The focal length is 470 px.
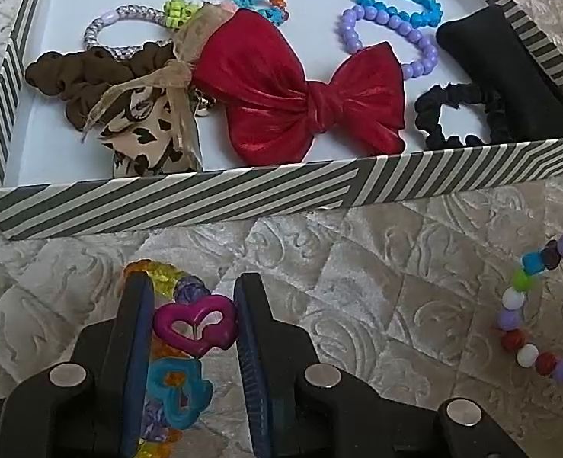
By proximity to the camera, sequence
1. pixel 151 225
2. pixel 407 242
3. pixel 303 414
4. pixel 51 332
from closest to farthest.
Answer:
1. pixel 303 414
2. pixel 51 332
3. pixel 151 225
4. pixel 407 242

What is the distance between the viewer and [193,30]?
215 mm

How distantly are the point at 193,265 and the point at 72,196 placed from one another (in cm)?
5.5

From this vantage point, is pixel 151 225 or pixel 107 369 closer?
pixel 107 369

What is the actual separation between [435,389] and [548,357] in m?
0.054

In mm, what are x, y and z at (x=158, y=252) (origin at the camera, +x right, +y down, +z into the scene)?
(-50, 10, 186)

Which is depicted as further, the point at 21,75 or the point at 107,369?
the point at 21,75

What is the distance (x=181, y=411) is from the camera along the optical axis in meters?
0.118

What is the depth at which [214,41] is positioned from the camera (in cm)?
20.1

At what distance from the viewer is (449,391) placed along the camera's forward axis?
17.0 cm

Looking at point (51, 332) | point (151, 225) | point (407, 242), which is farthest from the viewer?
point (407, 242)

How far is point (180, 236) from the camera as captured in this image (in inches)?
7.55

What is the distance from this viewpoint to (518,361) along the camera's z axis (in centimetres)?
18.0

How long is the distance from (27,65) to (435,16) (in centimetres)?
27.7

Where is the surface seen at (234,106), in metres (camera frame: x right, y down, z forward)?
(-0.021, -0.056, 0.209)

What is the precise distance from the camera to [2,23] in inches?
10.07

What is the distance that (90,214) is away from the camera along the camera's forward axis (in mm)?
170

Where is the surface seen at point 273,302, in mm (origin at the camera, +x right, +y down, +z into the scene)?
(-3, 29, 183)

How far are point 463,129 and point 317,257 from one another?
0.410ft

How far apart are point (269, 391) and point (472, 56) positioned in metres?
0.260

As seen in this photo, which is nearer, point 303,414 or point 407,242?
point 303,414

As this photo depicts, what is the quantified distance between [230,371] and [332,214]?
8.3cm

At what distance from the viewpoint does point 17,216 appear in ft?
0.526
